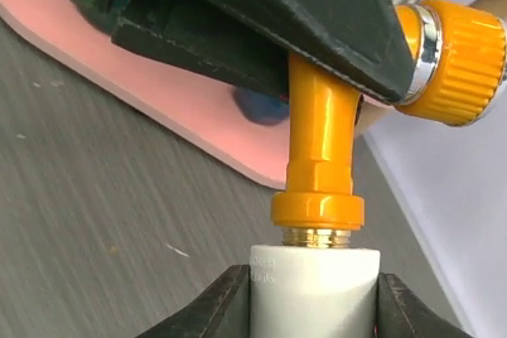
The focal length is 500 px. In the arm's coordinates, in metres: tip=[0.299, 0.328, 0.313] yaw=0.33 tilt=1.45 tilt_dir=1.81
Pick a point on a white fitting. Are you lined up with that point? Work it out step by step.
White fitting: pixel (313, 309)
Going straight down, the gripper lands at: (312, 284)
Offset right in the picture ≈ -0.008 m
Offset up in the picture ≈ -0.014 m
Picture right, in the arm's axes = (cos(yaw), sin(yaw)) = (cos(0.33), sin(0.33)) = (0.946, 0.324)
Picture up, in the arm's axes = (-sin(yaw), cos(yaw)) = (-0.324, 0.946)
Move = offset right × picture right + offset up × picture up = -0.008 × (0.946, 0.324) + (-0.014) × (-0.324, 0.946) = (-0.003, -0.016) m
New position = tip + move = (0.299, 0.328) + (-0.003, -0.016) = (0.296, 0.312) m
Distance to move = √((-0.003)² + (-0.016)²) = 0.016 m
Lined up (within 0.02 m)? 0.016 < 0.02, so yes
